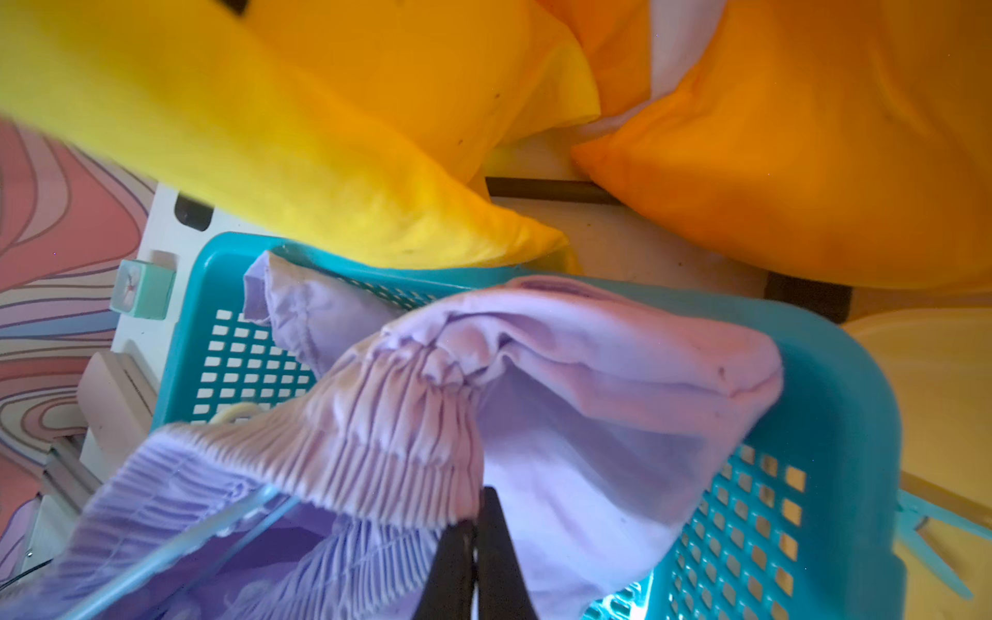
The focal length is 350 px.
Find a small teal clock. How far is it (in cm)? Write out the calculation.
Pixel: (142, 287)
Endpoints: (115, 283), (170, 295)
Apparent size = √((170 - 115)² + (295 - 283)²) = 56 px
Actual size ≈ 6.7 cm
Distance = focal length · actual size / apparent size = 350 · 6.7 / 56 = 41.9 cm
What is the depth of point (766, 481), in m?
0.13
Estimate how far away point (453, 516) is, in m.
0.08
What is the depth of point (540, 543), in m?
0.13
